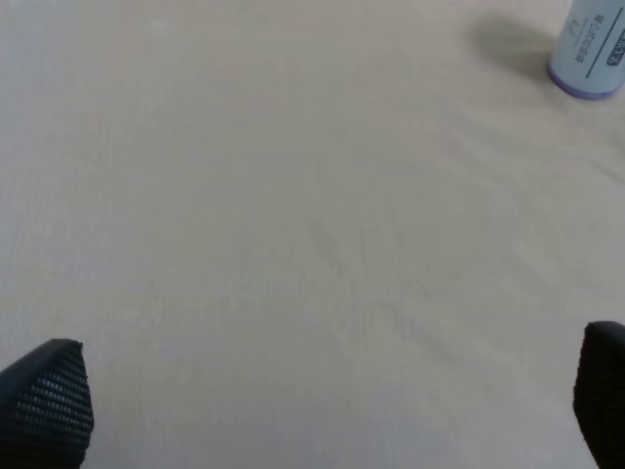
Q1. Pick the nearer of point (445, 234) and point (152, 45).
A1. Point (445, 234)

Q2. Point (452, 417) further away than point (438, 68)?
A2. No

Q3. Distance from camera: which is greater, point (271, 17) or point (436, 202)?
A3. Point (271, 17)

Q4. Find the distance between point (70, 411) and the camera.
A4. 0.111 m

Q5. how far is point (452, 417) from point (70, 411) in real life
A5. 0.265 m

